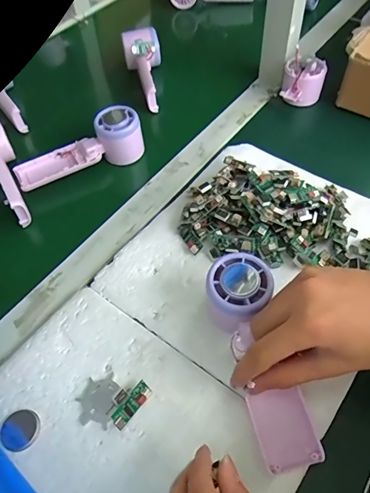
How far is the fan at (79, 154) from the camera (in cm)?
49.5
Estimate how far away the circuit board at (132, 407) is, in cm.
32.0
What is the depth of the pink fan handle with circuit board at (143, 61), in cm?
59.3
